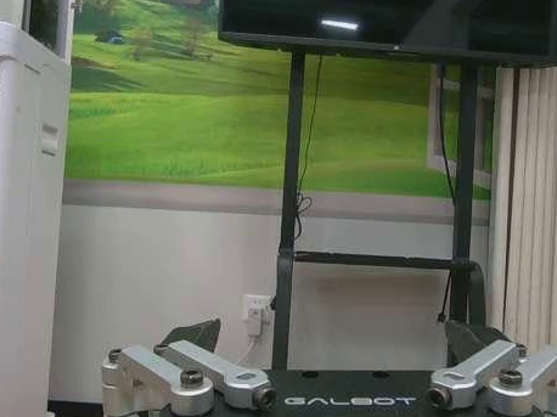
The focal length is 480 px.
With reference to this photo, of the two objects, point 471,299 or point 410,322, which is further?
point 410,322

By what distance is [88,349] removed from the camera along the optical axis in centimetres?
155.5

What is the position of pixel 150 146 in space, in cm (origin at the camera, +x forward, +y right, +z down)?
(156.7, -40.9, -19.8)

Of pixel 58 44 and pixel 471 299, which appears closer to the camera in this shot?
pixel 471 299

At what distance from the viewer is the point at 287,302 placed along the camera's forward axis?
124.2cm

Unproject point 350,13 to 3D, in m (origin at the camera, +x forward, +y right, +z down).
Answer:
(1.283, 0.196, -0.524)

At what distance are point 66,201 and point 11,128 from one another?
521 millimetres

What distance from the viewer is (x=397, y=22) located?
128.0cm

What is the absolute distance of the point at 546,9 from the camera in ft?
4.157

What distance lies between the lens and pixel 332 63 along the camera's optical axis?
152.5 cm

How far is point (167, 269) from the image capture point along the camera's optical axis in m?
1.548

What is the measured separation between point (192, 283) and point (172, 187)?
31.5 centimetres

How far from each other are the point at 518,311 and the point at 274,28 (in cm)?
105.0

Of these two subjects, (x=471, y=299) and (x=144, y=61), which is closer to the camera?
(x=471, y=299)

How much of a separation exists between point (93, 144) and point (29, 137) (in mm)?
431

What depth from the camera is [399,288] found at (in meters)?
1.499

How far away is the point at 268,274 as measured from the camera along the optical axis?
1.507 meters

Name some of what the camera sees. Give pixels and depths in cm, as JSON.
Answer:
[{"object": "TV stand", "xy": [293, 204], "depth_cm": 139.2}]
